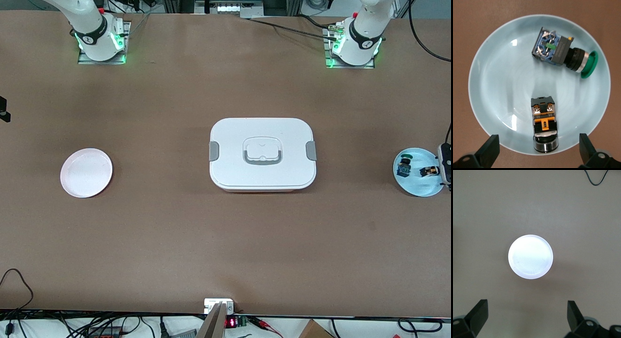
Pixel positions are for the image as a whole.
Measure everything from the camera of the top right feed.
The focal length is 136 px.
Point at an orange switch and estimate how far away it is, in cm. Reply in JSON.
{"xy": [544, 127], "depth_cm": 16.4}
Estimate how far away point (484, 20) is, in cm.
17.3
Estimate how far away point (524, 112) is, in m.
0.194
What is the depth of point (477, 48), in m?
0.176
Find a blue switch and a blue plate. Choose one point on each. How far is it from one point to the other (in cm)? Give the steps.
Blue switch: pixel (563, 52), depth ≈ 16.1 cm
Blue plate: pixel (491, 87), depth ≈ 18.2 cm
Gap in the image plane ≈ 10.4 cm
Depth gap = 18.2 - 16.1 = 2.1 cm
Distance = √(gap in the image plane² + depth gap²) = √(10.4² + 2.1²) = 10.6 cm
